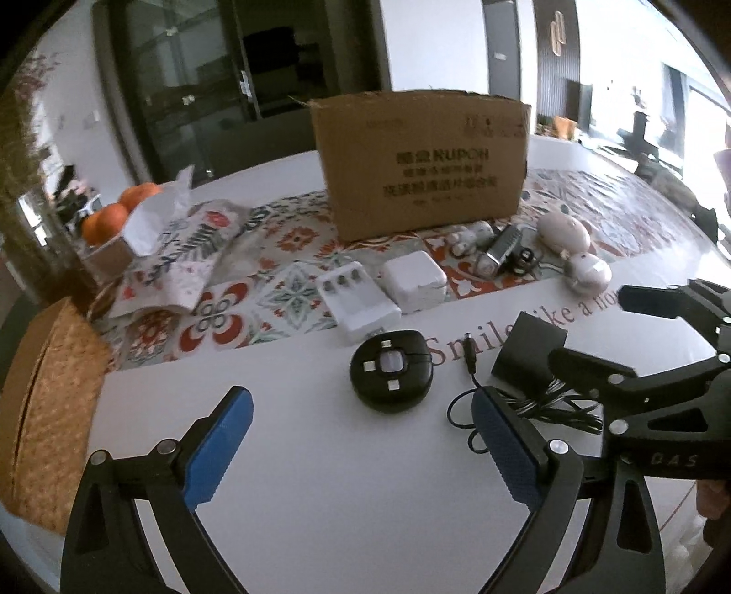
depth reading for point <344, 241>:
293mm
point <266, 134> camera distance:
625mm
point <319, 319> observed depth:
237mm
